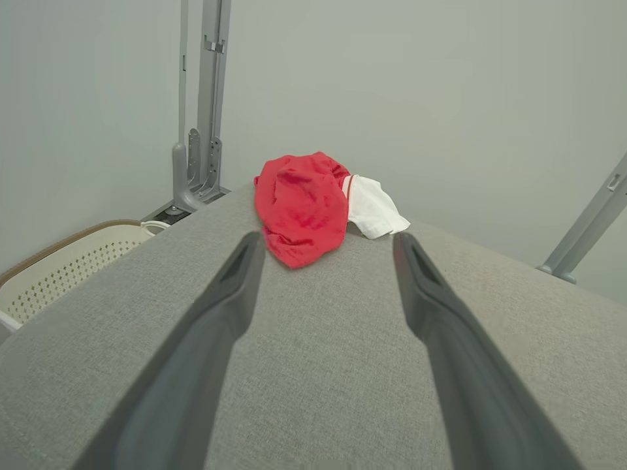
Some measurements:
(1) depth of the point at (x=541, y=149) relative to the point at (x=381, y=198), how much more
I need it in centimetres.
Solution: 16.3 cm
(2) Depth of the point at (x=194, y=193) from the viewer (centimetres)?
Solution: 86.7 cm
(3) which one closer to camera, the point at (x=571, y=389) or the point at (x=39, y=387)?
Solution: the point at (x=39, y=387)
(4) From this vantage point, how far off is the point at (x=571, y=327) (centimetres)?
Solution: 36.3 cm
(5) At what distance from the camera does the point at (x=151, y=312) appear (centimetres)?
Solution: 27.3 cm
